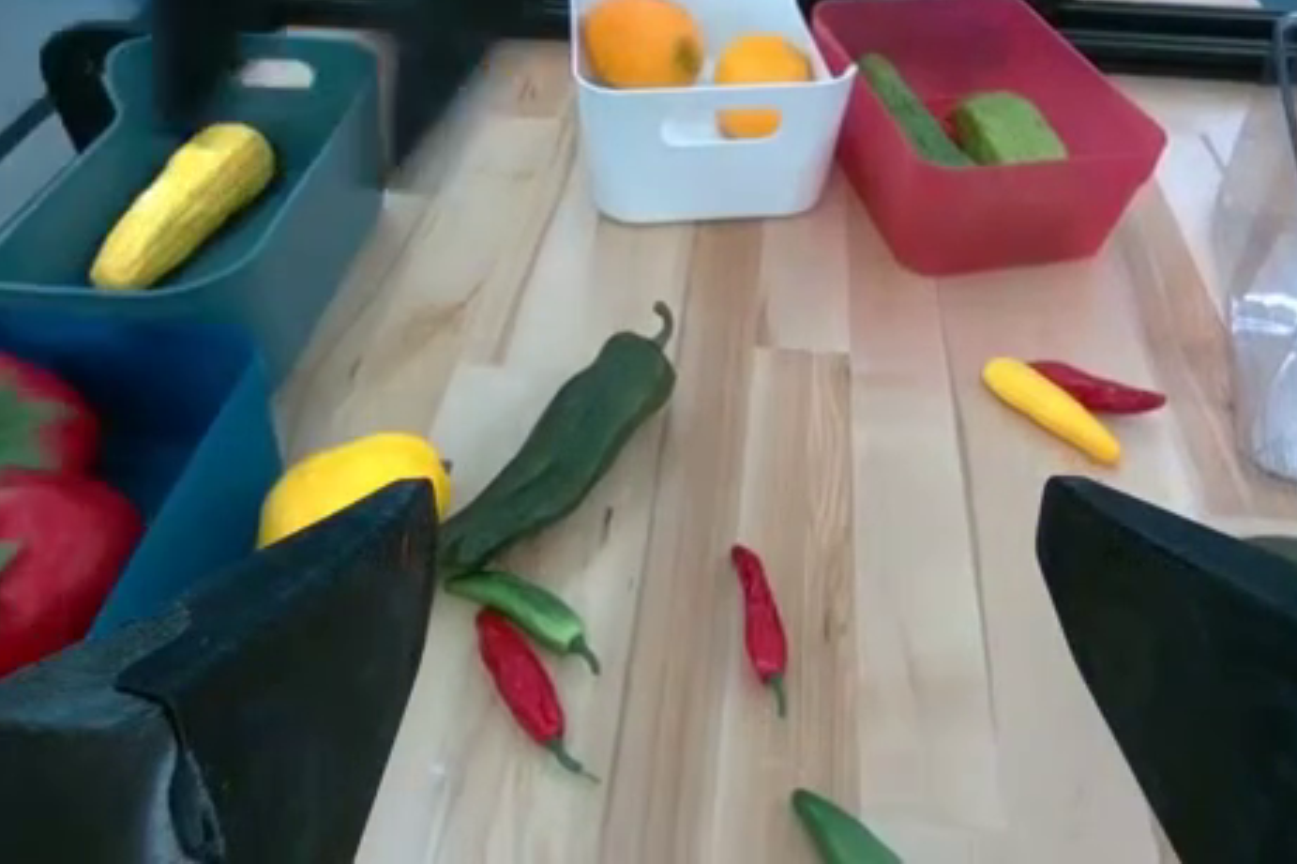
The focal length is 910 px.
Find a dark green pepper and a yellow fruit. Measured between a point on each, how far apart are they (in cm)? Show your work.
Dark green pepper: pixel (595, 415), depth: about 35.2 cm
Yellow fruit: pixel (350, 471), depth: about 31.2 cm
Offset in the image plane: about 8.3 cm
Depth offset = 35.2 - 31.2 = 4.0 cm
Total distance = sqrt(offset in the image plane^2 + depth offset^2) = sqrt(8.3^2 + 4.0^2) = 9.2 cm
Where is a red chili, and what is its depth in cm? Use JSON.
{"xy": [769, 654], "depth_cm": 30.1}
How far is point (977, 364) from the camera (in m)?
0.412
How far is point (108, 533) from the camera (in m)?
0.277
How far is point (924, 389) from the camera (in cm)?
40.2
